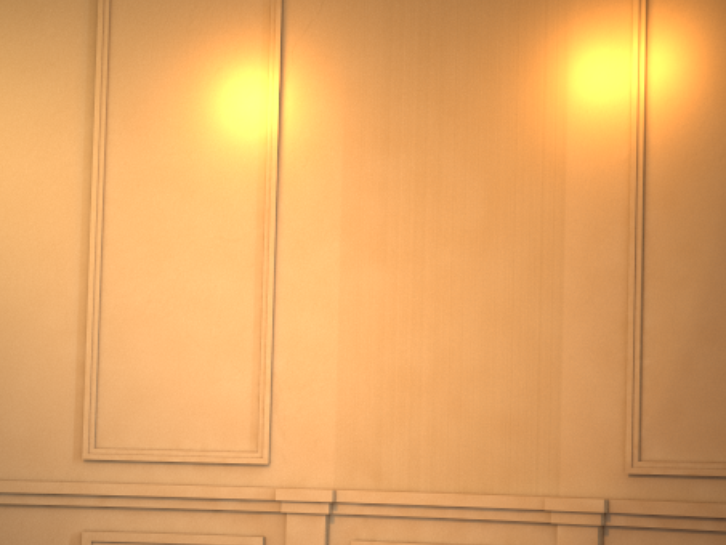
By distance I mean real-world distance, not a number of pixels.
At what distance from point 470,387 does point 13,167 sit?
1915 mm

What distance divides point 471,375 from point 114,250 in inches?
56.6

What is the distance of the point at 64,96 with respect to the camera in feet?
17.9

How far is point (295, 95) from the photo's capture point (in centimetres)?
537

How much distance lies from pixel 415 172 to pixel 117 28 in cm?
129

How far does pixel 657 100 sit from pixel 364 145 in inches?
42.9

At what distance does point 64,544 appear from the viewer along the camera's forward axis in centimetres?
522

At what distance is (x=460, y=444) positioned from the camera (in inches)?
196

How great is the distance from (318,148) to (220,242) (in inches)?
19.9

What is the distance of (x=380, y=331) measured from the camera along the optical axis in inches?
203

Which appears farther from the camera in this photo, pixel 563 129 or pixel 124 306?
pixel 124 306

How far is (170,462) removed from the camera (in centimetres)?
525

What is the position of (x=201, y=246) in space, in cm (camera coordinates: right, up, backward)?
(-61, 10, -535)

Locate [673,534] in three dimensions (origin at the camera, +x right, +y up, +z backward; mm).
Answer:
(1006, -847, -4552)

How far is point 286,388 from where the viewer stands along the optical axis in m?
5.22

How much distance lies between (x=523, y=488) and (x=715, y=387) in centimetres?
76

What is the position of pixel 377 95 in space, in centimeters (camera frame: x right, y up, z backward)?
(5, 64, -528)

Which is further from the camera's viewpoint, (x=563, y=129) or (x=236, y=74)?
(x=236, y=74)

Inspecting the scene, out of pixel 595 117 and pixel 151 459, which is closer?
pixel 595 117

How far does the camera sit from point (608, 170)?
4.86 meters

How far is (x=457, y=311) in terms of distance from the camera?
16.6 feet
